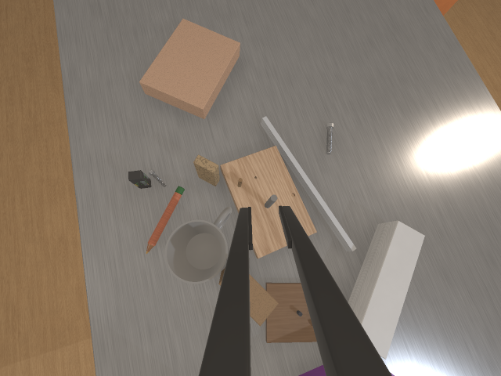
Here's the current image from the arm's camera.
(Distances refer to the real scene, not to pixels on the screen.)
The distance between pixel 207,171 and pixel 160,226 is 123 millimeters.
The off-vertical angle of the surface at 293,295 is 90 degrees.
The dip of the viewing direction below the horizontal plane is 74 degrees.
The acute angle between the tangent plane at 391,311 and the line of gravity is 90 degrees.
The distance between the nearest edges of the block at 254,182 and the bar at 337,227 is 8 millimeters.
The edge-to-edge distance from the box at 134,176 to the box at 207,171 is 84 millimeters.
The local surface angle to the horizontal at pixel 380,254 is 90 degrees.
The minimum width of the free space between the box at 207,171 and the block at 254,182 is 9 millimeters.
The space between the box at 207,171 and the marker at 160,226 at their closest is 33 millimeters.
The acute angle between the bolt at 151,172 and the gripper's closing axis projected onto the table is 46 degrees.
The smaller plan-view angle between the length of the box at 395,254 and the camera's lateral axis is 61 degrees.
